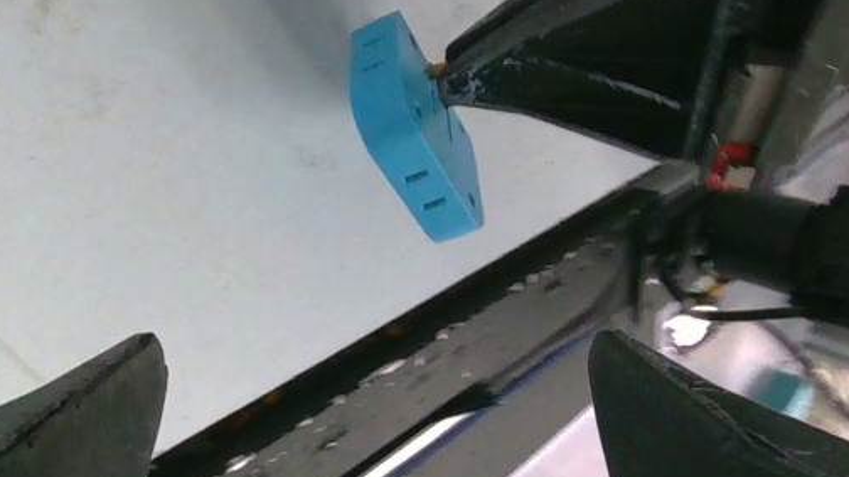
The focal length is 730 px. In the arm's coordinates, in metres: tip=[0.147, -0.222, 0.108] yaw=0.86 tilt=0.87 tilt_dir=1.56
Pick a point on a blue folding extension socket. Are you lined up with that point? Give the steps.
Blue folding extension socket: at (413, 132)
Where the gripper would land if lowered vertically: (149, 228)
Gap right in the picture: about 0.054 m
Gap up in the picture: about 0.031 m
Picture right, in the arm's axes = (cos(yaw), sin(yaw)) = (cos(0.86), sin(0.86)) = (0.652, 0.758)
Picture up, in the arm's axes = (-sin(yaw), cos(yaw)) = (-0.758, 0.652)
Move = gap right * picture right + gap up * picture up = 0.054 * (0.652, 0.758) + 0.031 * (-0.758, 0.652) = (0.012, 0.061) m
New position = tip + move = (0.147, -0.222) + (0.012, 0.061) = (0.159, -0.161) m
Length of the move = sqrt(0.012^2 + 0.061^2) = 0.062 m
Lined up (within 0.02 m)? 0.062 >= 0.02, so no
